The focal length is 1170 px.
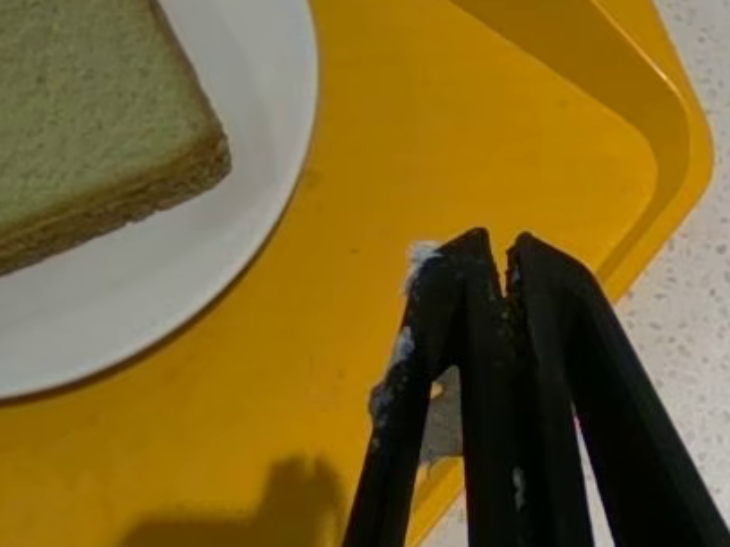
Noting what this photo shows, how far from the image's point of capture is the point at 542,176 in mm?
376

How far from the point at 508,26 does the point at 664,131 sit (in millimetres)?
64

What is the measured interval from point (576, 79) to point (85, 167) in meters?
0.160

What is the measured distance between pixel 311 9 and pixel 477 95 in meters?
0.061

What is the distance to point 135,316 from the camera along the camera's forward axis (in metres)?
0.355

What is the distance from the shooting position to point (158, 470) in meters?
0.342

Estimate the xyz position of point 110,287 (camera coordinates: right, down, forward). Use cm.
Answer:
(-7.7, 0.5, 35.9)

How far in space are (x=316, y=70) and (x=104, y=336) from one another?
0.350ft

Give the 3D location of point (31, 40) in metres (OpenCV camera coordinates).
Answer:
(-0.104, -0.072, 0.372)

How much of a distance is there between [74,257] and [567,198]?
155 mm

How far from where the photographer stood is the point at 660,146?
14.75 inches

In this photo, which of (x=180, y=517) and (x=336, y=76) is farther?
(x=336, y=76)

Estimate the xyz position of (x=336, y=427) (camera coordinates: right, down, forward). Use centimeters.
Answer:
(-0.8, 4.6, 34.5)

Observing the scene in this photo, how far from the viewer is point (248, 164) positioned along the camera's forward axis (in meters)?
0.373

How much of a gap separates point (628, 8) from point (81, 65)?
172mm

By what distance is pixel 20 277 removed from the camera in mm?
362

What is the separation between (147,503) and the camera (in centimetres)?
33.9

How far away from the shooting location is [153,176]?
0.350 m

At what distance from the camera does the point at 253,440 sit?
34.5 centimetres
